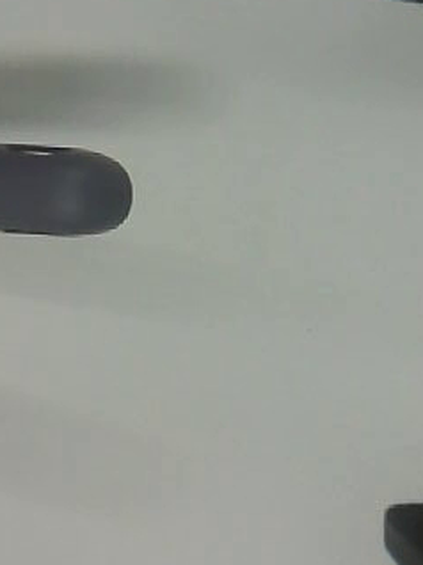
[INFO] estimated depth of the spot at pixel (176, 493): 43 centimeters
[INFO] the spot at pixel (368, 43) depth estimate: 39 centimeters
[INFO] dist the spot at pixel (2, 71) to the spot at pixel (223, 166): 10 centimeters
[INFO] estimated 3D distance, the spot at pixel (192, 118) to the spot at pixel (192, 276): 6 centimeters
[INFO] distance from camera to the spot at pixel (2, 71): 44 centimeters
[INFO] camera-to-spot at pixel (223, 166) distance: 41 centimeters
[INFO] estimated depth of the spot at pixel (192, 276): 42 centimeters
